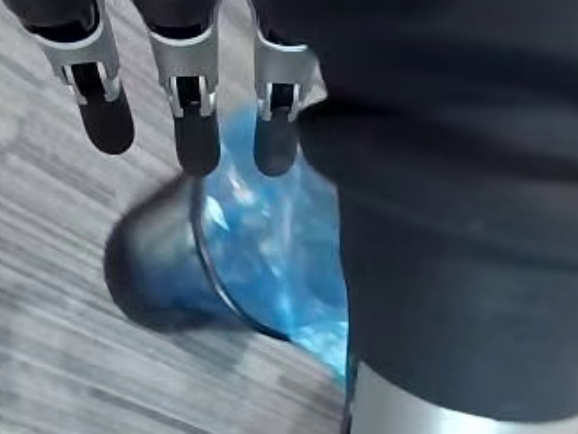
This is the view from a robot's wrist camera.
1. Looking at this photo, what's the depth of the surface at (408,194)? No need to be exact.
around 6 cm
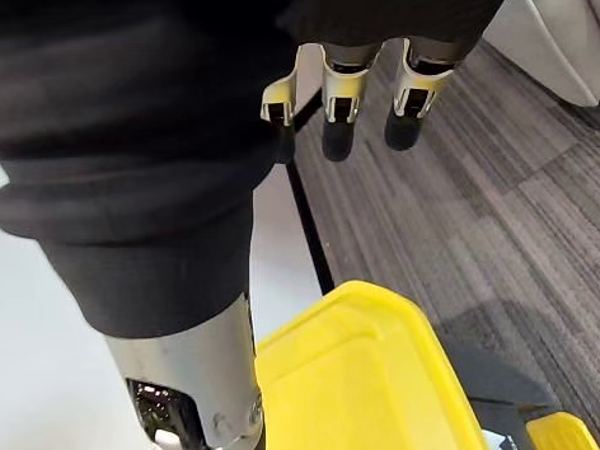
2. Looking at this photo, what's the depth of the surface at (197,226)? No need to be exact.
around 6 cm
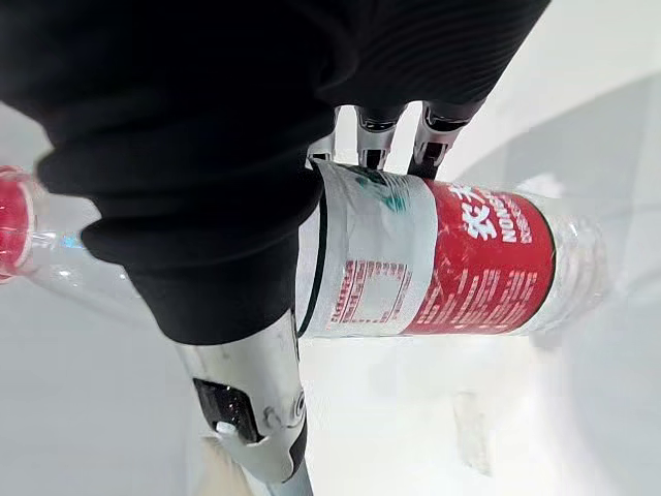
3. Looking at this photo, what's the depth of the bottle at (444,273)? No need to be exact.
around 11 cm
